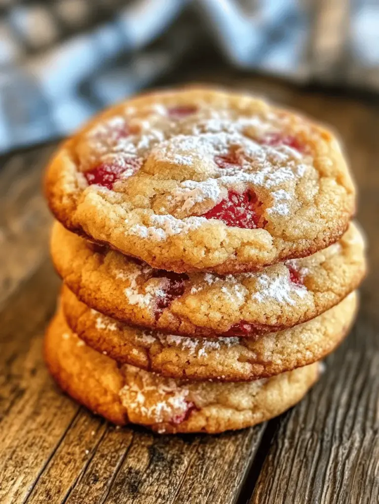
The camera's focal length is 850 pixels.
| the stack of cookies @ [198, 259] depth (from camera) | 20.3 centimeters |
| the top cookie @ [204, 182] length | 7.9 centimeters |
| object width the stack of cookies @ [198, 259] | 8.0 centimeters |
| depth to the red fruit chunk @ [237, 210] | 21.3 centimeters |
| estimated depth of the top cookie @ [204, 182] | 21.5 centimeters |
